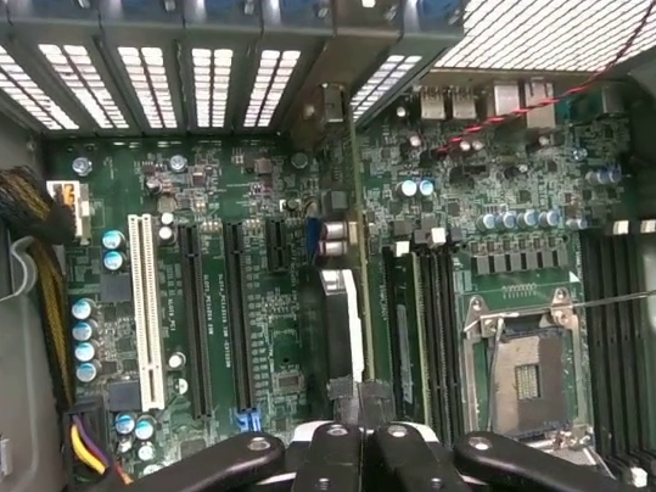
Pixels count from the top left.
Going straight from the surface at (78, 378) to the surface at (244, 283) covers 0.082 m.
From the viewpoint of this photo, the surface at (394, 121) is 0.252 m away.
Of the pair the surface at (244, 283) and the surface at (611, 404), the one farther out is the surface at (611, 404).
Measured from the camera, the closer of the surface at (642, 376) and the surface at (99, 127) is the surface at (99, 127).
Between the surface at (394, 121) and the surface at (99, 127), the distance is 0.142 m.
In this image, the depth of the surface at (78, 378) is roughly 0.208 m.
